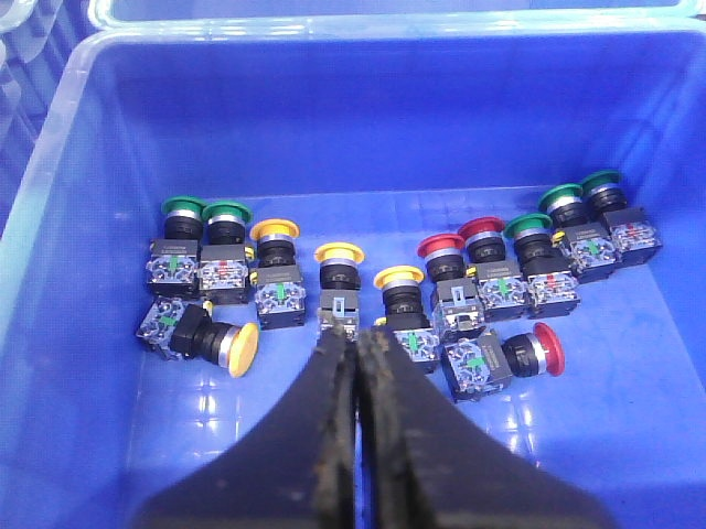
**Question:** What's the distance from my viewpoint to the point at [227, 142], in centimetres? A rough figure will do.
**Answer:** Estimated at 41 centimetres.

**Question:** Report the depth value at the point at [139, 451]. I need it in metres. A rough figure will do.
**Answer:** Close to 0.35 metres.

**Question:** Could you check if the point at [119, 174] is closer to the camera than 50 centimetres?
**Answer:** Yes

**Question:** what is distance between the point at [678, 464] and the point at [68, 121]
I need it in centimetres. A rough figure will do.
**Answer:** They're about 43 centimetres apart.

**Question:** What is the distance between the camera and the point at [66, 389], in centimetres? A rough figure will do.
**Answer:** Roughly 28 centimetres.

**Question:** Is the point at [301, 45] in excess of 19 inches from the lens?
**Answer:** No

